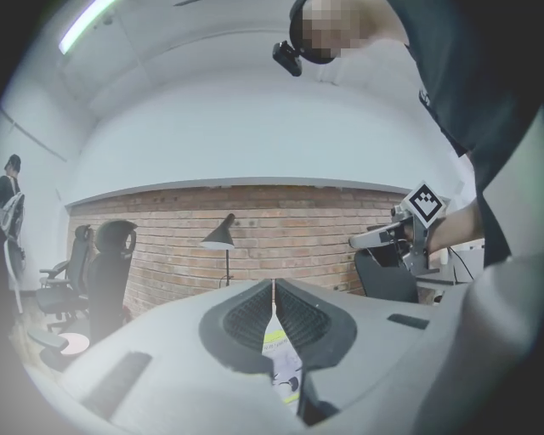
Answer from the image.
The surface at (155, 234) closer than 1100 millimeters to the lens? Yes
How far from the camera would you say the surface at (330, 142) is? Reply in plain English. 764 millimeters or so.
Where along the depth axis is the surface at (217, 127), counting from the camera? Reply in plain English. 751 millimeters, roughly.
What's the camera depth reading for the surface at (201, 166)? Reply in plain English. Around 677 millimeters.
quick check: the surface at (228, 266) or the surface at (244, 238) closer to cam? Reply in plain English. The surface at (228, 266) is closer.
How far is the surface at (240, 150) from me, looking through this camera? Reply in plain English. 709 millimeters, roughly.
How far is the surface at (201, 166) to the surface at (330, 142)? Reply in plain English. Around 851 millimeters, point to point.
